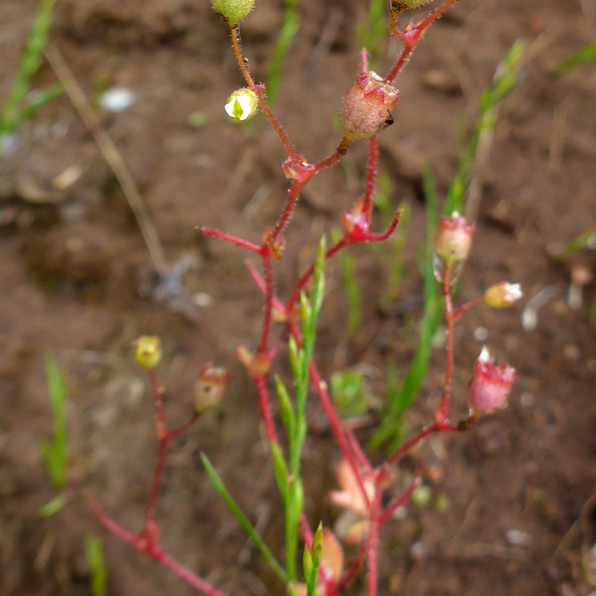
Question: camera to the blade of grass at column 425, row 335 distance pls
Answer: 3.1 in

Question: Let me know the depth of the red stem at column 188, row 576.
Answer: 2.9 in

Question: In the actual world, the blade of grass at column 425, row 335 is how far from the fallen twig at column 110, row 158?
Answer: 1.8 in

